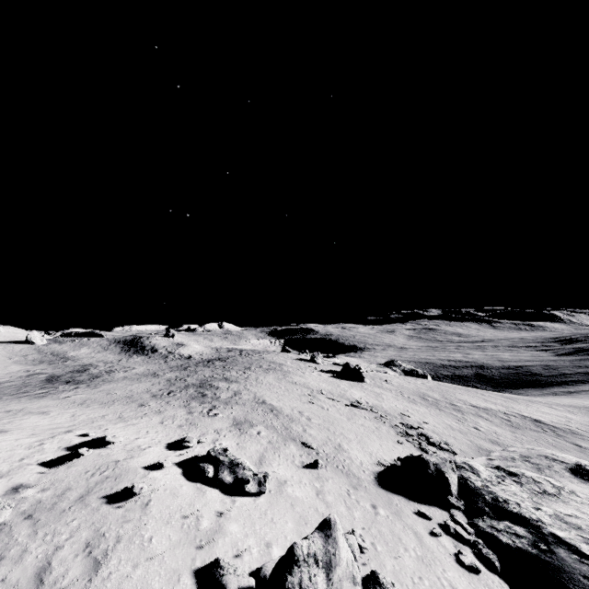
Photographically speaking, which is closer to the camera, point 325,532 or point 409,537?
point 325,532

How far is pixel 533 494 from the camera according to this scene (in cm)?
1950

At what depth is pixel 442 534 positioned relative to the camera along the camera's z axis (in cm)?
1403

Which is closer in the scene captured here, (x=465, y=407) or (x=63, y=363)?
(x=465, y=407)

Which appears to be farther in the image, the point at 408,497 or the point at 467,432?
the point at 467,432

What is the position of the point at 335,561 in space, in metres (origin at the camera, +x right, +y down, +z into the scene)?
(1.04, 6.81, 7.50)

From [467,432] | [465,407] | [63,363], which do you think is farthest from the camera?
[63,363]

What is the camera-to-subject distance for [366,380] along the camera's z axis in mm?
50594

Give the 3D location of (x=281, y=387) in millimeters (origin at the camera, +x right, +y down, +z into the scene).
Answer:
(-1594, 11161, 35188)

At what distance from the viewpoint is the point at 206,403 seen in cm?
2561

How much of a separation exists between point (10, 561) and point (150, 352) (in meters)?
67.7

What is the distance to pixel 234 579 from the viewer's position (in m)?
8.02

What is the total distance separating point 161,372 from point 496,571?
42.7 metres

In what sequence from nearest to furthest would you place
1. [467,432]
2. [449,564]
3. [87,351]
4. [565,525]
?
[449,564] < [565,525] < [467,432] < [87,351]

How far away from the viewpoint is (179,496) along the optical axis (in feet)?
35.2

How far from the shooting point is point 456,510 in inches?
656

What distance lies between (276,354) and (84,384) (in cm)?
4106

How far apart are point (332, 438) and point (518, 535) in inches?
444

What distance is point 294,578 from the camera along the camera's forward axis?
22.3 ft

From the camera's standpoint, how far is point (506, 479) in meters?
21.0

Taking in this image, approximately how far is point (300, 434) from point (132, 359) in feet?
174

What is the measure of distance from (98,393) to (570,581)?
34.0 metres

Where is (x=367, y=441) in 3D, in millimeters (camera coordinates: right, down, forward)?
(5916, 11869, 23812)
